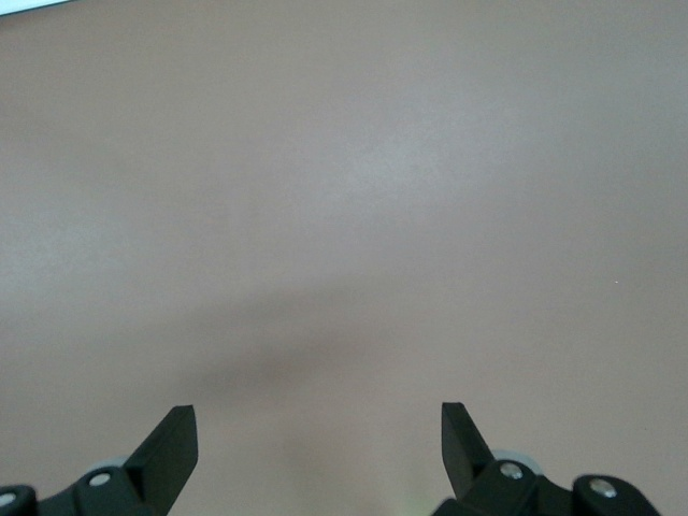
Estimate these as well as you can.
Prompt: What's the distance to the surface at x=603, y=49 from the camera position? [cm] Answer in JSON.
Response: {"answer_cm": 61.0}

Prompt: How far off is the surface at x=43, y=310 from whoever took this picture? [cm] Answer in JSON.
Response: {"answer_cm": 66.1}

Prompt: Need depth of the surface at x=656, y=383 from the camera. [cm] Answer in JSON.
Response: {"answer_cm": 66.3}

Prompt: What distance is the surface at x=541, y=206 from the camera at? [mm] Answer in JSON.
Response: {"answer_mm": 636}

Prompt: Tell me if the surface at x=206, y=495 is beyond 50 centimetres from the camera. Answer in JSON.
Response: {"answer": true}

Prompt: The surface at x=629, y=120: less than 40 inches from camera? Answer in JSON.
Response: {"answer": true}

